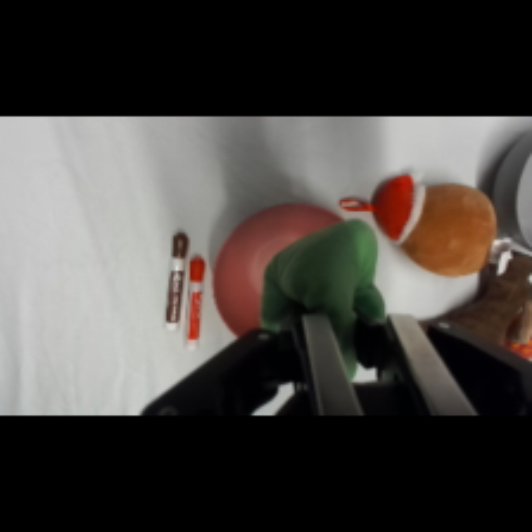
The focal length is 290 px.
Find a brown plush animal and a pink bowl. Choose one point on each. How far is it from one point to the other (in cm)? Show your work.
Brown plush animal: at (447, 229), depth ≈ 30.1 cm
Pink bowl: at (241, 264), depth ≈ 35.1 cm
Gap across the image ≈ 22.4 cm
Depth gap = 35.1 − 30.1 = 5.0 cm
Straight-line distance = √(gap across the image² + depth gap²) = √(22.4² + 5.0²) = 23.0 cm
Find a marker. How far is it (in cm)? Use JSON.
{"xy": [195, 264], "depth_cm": 35.0}
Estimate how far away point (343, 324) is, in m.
0.125
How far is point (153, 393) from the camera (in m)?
0.403
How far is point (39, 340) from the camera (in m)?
0.368
